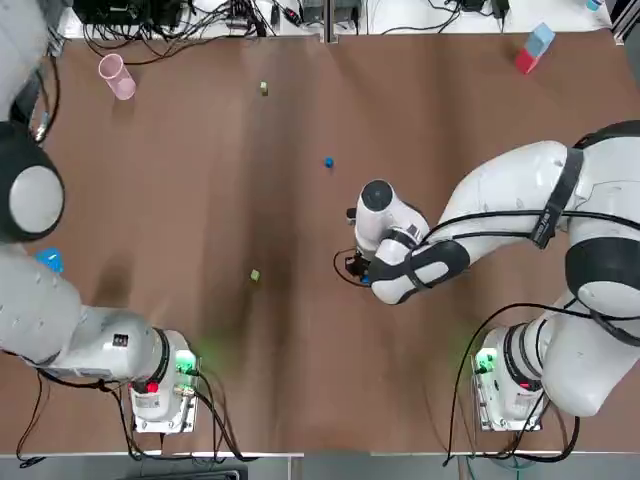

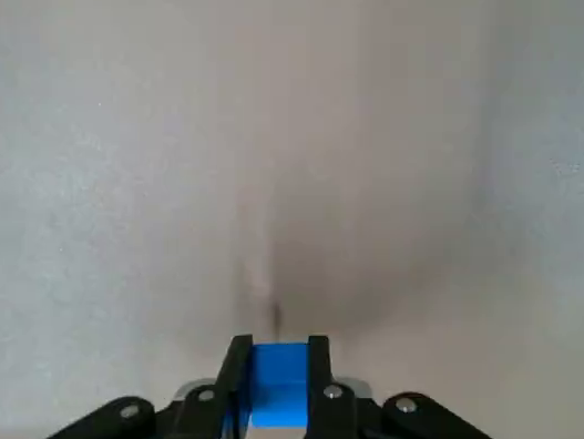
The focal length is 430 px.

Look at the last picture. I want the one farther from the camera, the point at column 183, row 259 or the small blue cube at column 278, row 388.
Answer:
point at column 183, row 259
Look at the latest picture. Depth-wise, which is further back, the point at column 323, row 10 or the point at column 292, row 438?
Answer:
point at column 292, row 438
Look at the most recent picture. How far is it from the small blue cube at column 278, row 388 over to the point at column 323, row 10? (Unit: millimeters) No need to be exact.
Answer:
128
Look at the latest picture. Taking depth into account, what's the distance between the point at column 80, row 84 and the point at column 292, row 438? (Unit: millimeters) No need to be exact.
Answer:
169
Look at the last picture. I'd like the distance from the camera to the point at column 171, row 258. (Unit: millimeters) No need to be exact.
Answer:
173
